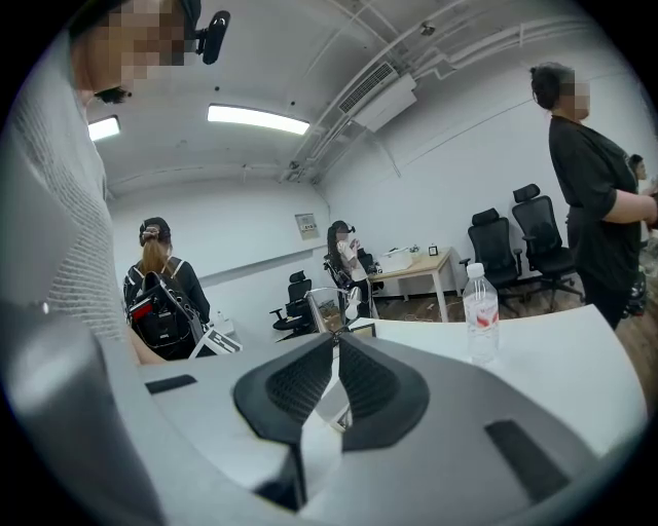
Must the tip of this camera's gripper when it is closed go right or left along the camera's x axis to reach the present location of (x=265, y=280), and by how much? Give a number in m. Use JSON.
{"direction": "left", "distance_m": 1.153}

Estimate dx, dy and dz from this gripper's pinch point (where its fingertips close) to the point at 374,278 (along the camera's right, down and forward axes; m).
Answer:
(0.489, 0.185, 1.699)

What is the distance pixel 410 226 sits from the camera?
2.279 metres

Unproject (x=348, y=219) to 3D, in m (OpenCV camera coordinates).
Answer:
(0.293, -0.827, 3.197)

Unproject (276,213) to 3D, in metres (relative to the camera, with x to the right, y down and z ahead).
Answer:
(-1.103, -0.872, 2.813)

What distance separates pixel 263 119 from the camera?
131.6 centimetres

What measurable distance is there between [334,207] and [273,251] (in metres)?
1.653

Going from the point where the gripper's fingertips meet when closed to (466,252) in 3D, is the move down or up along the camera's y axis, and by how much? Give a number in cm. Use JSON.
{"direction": "up", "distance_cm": 14.3}

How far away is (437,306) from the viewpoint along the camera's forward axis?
1918 millimetres

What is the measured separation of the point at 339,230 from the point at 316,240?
159.3 cm

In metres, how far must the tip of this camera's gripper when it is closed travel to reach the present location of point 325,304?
2.843

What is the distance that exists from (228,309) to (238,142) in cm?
262.0

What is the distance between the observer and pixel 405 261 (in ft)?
5.236

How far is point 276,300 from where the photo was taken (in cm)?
256.3

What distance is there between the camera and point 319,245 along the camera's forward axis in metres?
3.294

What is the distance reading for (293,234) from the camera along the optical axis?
296.7 centimetres

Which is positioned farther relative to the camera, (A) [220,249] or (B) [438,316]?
(A) [220,249]

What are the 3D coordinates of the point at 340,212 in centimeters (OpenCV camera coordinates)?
(14.8, -101.2, 329.6)

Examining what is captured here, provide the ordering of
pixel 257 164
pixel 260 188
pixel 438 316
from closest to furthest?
pixel 438 316 < pixel 257 164 < pixel 260 188

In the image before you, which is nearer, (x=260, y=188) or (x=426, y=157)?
(x=426, y=157)

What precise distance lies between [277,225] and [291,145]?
1.509 m

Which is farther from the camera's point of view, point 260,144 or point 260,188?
point 260,188

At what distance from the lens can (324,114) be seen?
1.630 meters

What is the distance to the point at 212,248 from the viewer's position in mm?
2051

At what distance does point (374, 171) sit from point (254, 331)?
336.6 cm

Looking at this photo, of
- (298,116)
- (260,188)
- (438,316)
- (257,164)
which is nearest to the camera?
(438,316)

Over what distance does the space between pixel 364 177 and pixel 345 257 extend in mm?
1838
